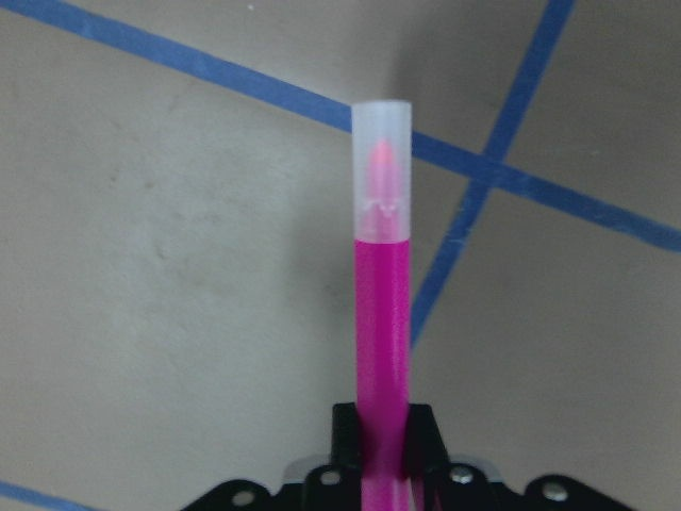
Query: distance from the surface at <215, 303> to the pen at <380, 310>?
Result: 11.1 centimeters
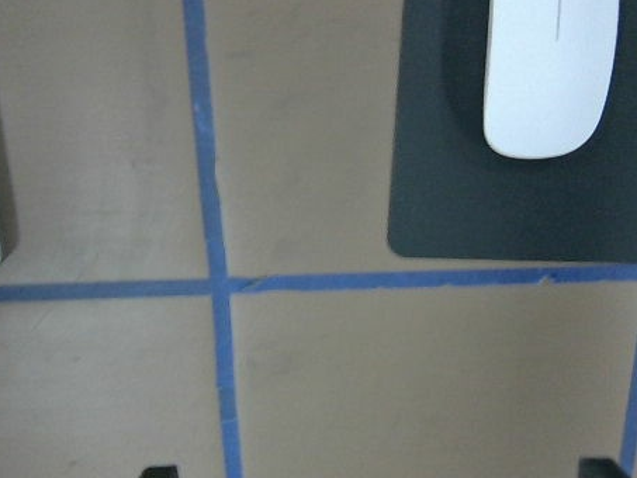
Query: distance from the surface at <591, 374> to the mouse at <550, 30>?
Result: 19.7 centimeters
